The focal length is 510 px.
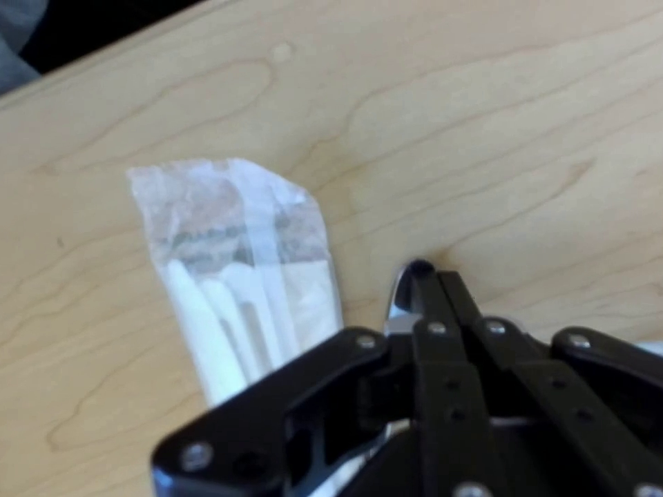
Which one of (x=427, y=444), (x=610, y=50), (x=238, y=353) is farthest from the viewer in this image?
(x=238, y=353)

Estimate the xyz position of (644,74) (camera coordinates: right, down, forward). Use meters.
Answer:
(0.095, -0.053, 0.153)

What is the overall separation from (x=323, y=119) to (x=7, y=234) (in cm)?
10.5

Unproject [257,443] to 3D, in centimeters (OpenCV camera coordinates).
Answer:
(-1.3, 3.4, 8.9)

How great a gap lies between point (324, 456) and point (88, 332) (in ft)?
0.350

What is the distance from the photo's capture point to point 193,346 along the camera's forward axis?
0.180 meters

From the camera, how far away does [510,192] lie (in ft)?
0.545

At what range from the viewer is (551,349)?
0.120m

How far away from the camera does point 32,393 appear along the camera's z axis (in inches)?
7.30

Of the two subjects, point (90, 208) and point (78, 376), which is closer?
point (90, 208)

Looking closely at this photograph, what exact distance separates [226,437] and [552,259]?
0.133 meters

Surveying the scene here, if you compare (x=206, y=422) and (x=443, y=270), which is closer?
(x=206, y=422)

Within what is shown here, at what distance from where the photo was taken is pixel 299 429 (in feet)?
0.322

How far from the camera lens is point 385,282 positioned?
17.7 centimetres

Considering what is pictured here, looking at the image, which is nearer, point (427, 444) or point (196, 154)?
point (427, 444)

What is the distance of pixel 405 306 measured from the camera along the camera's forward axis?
177mm

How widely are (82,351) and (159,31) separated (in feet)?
0.365

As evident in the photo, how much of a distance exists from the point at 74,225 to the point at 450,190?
0.121 meters

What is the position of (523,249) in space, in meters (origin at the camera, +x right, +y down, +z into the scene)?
(0.067, 0.000, 0.175)

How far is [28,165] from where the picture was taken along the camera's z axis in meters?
0.153

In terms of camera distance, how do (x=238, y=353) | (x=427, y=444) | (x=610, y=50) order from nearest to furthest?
(x=427, y=444), (x=610, y=50), (x=238, y=353)

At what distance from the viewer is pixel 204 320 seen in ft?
0.568

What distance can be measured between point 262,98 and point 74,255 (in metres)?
0.079
